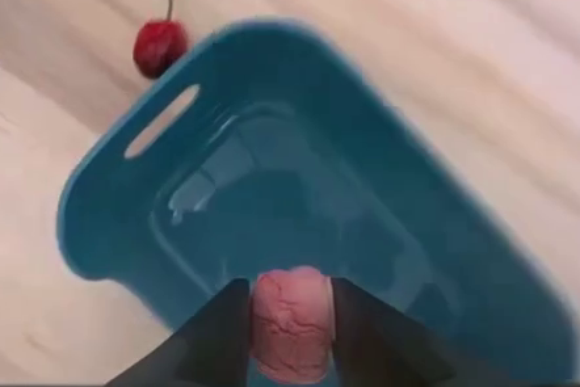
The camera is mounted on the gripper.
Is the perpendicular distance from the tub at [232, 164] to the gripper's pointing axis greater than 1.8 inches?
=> no
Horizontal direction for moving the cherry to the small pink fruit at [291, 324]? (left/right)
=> right
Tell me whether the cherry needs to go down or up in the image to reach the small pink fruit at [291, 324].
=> down
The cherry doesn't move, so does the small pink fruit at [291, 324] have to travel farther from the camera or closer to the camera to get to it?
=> farther
